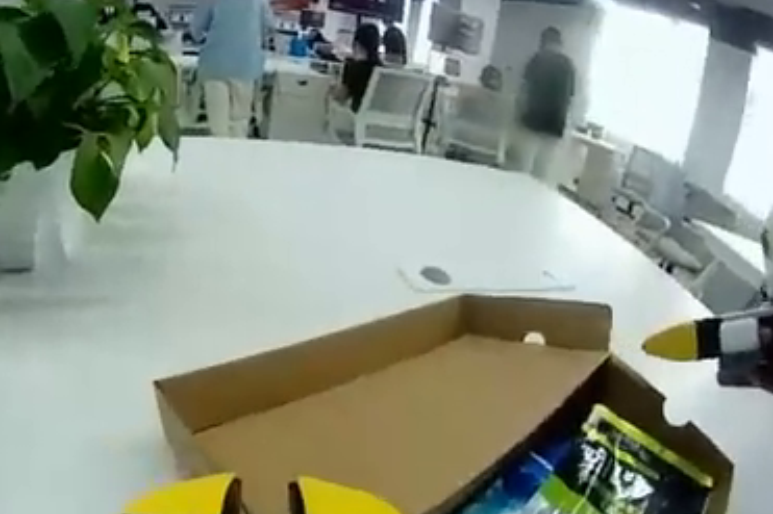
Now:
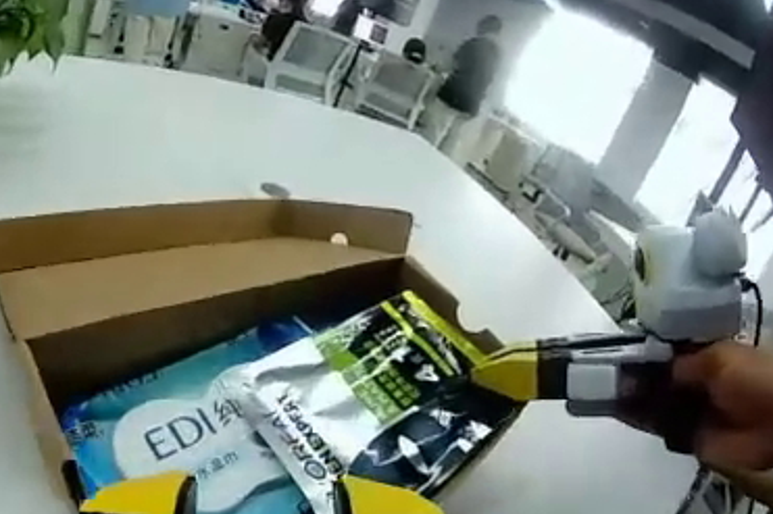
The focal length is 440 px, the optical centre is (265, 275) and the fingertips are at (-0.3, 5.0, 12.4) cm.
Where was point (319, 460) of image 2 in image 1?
out of view
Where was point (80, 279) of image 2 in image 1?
[279, 434]
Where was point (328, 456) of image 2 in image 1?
out of view
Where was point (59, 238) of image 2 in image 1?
[243, 388]
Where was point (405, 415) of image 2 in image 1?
out of view
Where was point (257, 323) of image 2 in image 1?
[500, 472]
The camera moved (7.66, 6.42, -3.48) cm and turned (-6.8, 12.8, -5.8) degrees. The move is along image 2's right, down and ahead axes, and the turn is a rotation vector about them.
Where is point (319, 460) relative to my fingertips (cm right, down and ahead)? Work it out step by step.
Match in image 1: out of view, so can't triangulate
Depth ≈ 21.0 cm
Right of the camera ≈ 2.8 cm
Down from the camera ≈ 9.5 cm
From the fingertips = (right, down, depth) - fingertips = (2.8, 9.5, 21.0) - (-0.3, 5.0, 12.4) = (3.1, 4.5, 8.6) cm
Between the fingers? no
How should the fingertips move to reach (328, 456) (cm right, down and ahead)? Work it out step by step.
Match in image 1: out of view, so can't triangulate
Depth ≈ 21.2 cm
Right of the camera ≈ 3.3 cm
Down from the camera ≈ 9.3 cm
From the fingertips = (right, down, depth) - fingertips = (3.3, 9.3, 21.2) - (-0.3, 5.0, 12.4) = (3.6, 4.3, 8.8) cm
Between the fingers? no
